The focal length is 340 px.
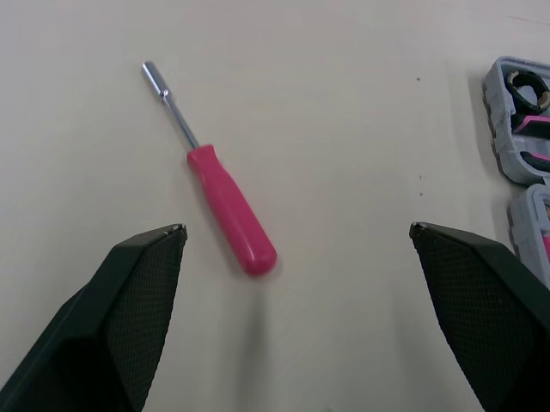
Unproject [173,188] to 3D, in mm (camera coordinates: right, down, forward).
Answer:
(-63, -12, 209)

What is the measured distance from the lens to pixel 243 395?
166mm

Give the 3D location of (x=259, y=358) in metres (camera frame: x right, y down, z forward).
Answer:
(-0.008, 0.079, 0.176)

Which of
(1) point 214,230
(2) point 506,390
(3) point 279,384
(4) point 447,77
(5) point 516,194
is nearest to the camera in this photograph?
(2) point 506,390

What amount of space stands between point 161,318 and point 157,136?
0.168 metres

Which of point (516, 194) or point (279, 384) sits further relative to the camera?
point (516, 194)

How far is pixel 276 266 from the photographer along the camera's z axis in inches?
7.75

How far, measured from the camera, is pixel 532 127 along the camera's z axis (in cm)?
25.4

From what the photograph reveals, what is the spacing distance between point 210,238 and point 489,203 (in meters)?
0.193

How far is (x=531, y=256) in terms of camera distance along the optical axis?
20.4 centimetres

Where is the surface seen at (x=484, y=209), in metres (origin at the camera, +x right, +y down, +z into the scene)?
(0.146, 0.001, 0.232)

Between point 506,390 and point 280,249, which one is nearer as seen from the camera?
point 506,390

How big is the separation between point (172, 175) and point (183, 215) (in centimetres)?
2.9

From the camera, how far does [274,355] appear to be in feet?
0.582

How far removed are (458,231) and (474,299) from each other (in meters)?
0.021

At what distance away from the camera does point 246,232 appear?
0.183 m

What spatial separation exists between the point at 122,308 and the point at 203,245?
13.6 centimetres

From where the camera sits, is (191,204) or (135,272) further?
(191,204)

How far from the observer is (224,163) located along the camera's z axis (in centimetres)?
22.0

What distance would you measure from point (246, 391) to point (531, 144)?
267 mm

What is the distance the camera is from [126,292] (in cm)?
6.3

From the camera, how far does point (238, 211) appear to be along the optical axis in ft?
0.620

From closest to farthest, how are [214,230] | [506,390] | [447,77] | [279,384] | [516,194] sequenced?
[506,390] → [279,384] → [214,230] → [516,194] → [447,77]
